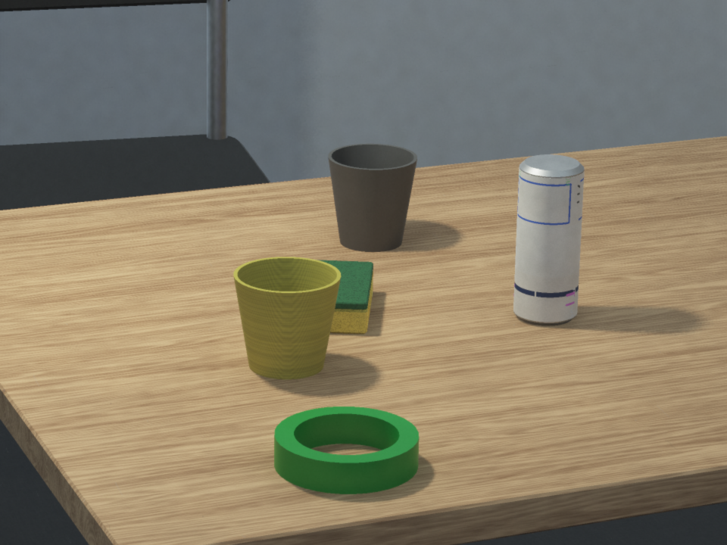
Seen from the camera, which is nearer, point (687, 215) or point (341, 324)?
point (341, 324)

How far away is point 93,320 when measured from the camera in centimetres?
221.6

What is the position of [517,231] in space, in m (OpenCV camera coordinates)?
(0.126, -0.034, 2.215)

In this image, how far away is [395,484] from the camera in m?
1.912

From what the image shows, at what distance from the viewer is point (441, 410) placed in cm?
204.8

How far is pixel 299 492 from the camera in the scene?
1901 millimetres

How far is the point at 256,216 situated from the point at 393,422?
0.556 metres

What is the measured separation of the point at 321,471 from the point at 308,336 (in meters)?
0.212

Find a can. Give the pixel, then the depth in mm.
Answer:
[548,239], 2195 mm

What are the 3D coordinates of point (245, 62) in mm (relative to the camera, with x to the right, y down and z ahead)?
(-199, -355, 4559)

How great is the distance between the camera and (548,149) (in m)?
4.754

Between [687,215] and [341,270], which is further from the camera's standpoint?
[687,215]

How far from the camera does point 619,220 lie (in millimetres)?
2488

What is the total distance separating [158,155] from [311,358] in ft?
4.743

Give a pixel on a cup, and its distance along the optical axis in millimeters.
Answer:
(372, 194), 2364 millimeters

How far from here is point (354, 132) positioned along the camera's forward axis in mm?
4651

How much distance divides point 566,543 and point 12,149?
2.901 feet

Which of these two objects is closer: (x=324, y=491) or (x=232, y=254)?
(x=324, y=491)

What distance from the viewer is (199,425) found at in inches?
79.17
